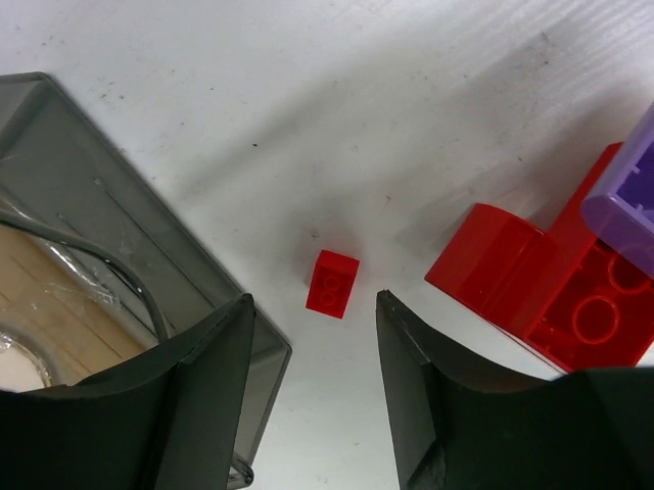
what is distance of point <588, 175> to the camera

About 12.5 centimetres

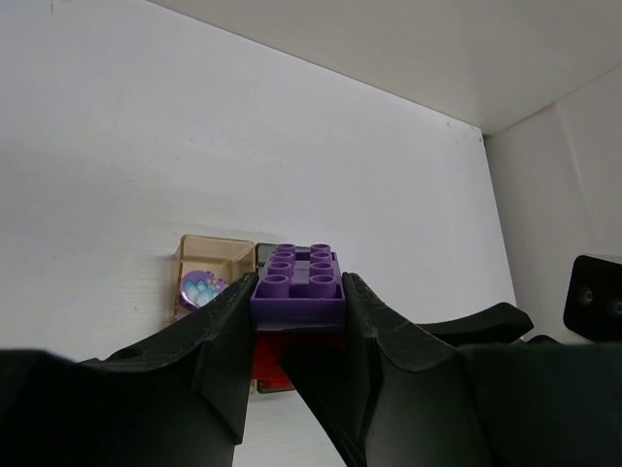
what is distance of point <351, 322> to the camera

About 10.8 centimetres

